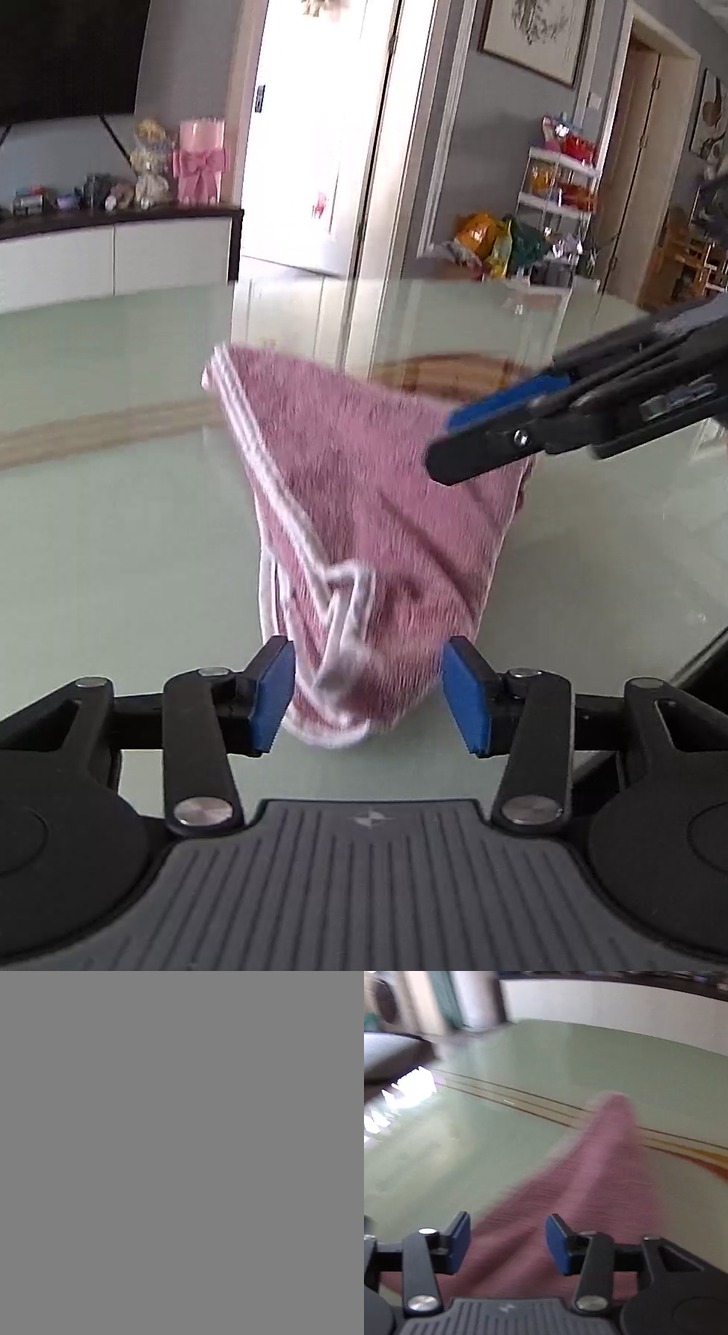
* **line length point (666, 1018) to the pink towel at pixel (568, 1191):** 150.8 cm.
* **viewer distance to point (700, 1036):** 132.8 cm.
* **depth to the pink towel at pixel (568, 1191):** 27.2 cm.
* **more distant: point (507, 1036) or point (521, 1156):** Point (507, 1036).
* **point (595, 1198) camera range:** 25.6 cm.
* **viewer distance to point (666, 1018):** 138.4 cm.
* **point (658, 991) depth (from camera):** 130.9 cm.
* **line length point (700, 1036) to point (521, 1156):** 148.5 cm.
